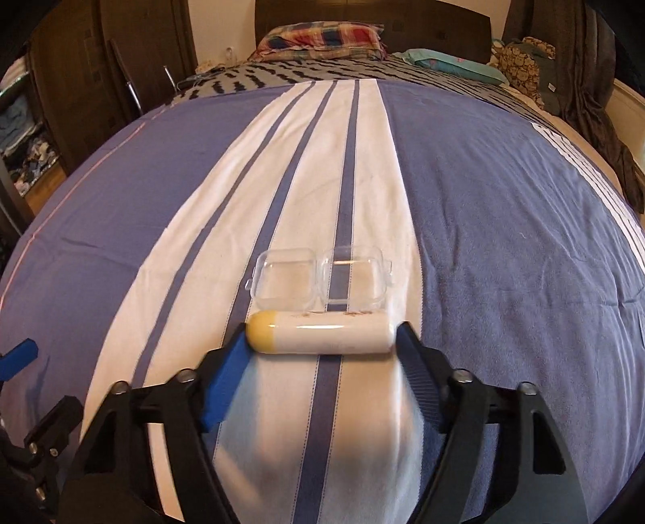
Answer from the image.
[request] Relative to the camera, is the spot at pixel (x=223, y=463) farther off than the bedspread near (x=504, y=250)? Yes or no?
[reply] No
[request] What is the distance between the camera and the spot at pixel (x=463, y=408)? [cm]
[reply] 5.5
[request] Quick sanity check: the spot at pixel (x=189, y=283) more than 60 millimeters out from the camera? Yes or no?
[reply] Yes
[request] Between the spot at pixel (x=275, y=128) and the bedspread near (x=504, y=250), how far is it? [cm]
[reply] 29.8
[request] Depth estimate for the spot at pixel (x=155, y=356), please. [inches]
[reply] 4.5
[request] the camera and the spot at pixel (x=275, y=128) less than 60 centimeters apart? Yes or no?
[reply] Yes
